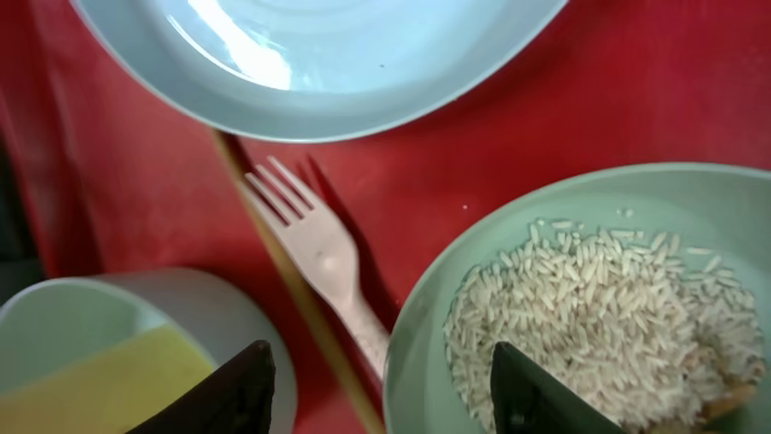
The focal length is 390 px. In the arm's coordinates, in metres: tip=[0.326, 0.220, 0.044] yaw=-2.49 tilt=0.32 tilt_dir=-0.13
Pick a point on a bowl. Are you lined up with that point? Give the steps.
Bowl: pixel (702, 200)
Where the gripper would land: (409, 294)
Gap right in the image ~ 0.083 m
Gap up in the image ~ 0.036 m
Image right, in the arm's axes = (cos(yaw), sin(yaw)) = (cos(-2.49), sin(-2.49)) = (-0.795, -0.606)
Image up, in the arm's axes = (-sin(yaw), cos(yaw)) = (0.606, -0.795)
Move = gap right * image right + gap up * image up = 0.083 * (-0.795, -0.606) + 0.036 * (0.606, -0.795) = (-0.044, -0.079) m
Goal = tip + move = (0.326, 0.220) + (-0.044, -0.079) = (0.282, 0.141) m
Length of the move = sqrt((-0.044)**2 + (-0.079)**2) = 0.090 m
Lined up (within 0.02 m)? 0.090 >= 0.02, so no
